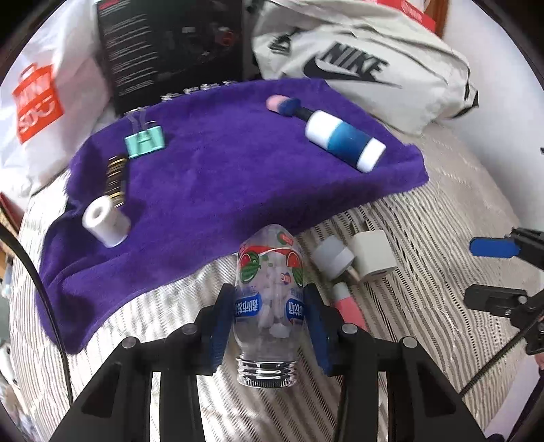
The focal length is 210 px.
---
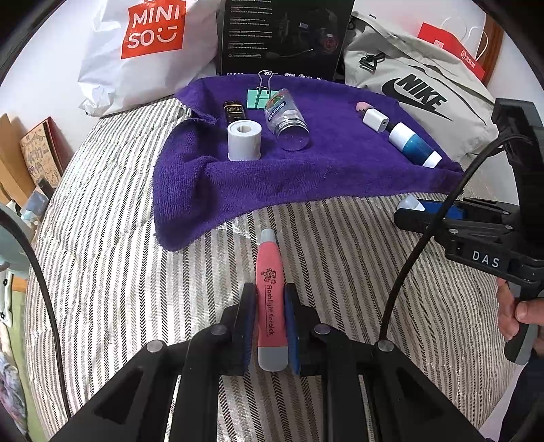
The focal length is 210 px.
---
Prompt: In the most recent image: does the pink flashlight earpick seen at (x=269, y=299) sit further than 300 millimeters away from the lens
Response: No

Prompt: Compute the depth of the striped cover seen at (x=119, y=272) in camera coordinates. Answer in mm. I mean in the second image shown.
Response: The striped cover seen at (x=119, y=272) sits about 122 millimeters away.

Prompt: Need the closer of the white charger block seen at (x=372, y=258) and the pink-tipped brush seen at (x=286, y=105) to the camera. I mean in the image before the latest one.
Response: The white charger block.

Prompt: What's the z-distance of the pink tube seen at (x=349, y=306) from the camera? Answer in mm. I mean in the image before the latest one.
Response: 118 millimeters from the camera.

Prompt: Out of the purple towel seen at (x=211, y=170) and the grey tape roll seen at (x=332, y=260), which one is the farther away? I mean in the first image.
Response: That's the purple towel.

